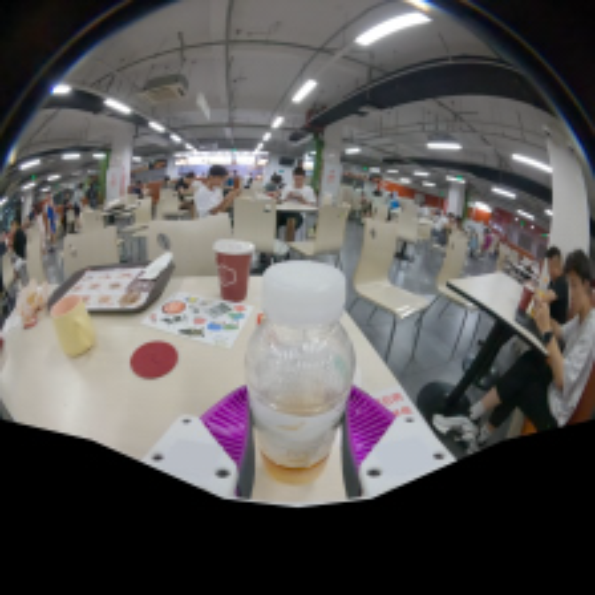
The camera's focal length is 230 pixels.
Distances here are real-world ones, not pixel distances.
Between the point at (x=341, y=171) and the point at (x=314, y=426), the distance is 774.9 cm.
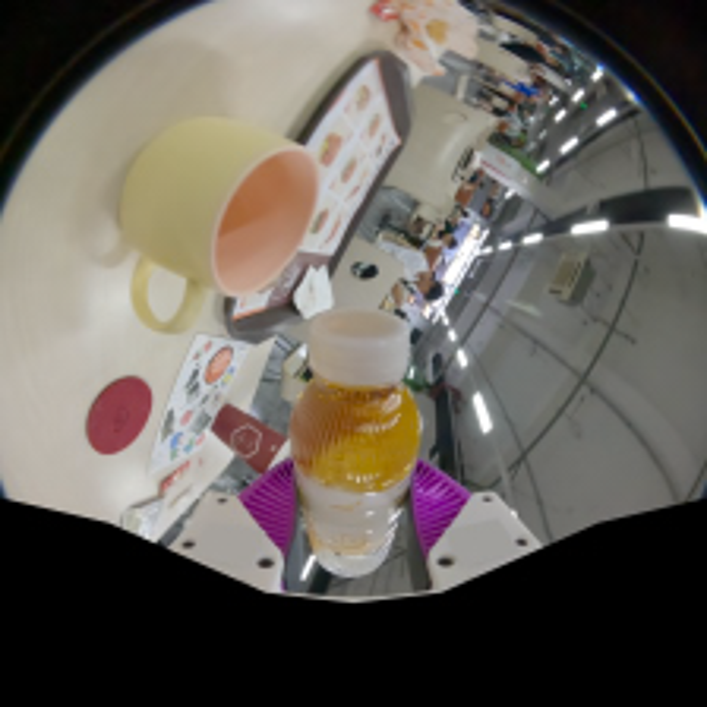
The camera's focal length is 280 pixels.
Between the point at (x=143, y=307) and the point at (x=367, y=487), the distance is 15.3 cm.
